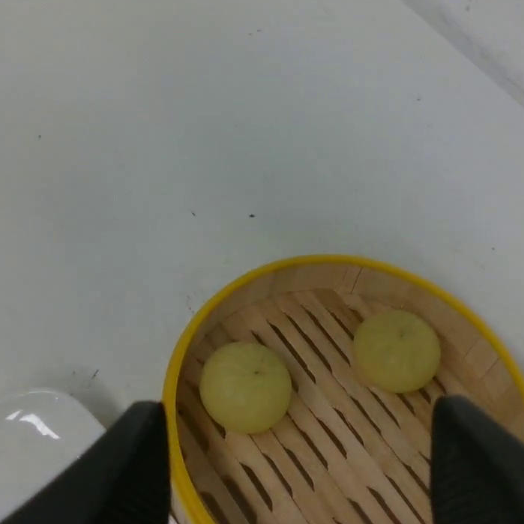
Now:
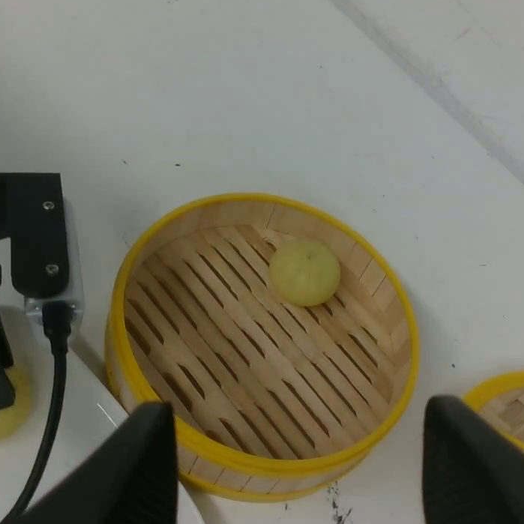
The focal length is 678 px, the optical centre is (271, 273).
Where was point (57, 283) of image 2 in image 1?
moved
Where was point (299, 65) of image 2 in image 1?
[393, 98]
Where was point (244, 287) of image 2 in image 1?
[322, 366]
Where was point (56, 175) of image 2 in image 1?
moved
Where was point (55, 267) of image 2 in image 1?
moved
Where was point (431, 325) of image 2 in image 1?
out of view
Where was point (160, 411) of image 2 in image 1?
on the gripper
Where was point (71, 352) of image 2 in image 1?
hidden
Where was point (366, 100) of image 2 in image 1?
[471, 135]
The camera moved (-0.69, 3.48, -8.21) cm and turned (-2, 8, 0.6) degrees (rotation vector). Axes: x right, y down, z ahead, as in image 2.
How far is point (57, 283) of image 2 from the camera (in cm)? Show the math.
Match in image 1: it moved, so can't triangulate
Estimated depth ≈ 33.2 cm
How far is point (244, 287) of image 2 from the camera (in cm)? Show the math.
Match in image 1: (322, 366)
Lens distortion: small
Without the rotation = (322, 366) rotated by (2, -8, -0.6) degrees = (228, 342)
Parallax in y = 342 − 287 = 55 px
Pixels from centre = 342 − 273 = 69 px
Depth = (focal length × move down − pixels from centre × move ahead) ÷ parallax = (678 × 3.48 − 69 × (-8.21)) ÷ 55 = (2359.44 − (-566.49)) ÷ 55 = 2925.93 ÷ 55 = 53.2 cm
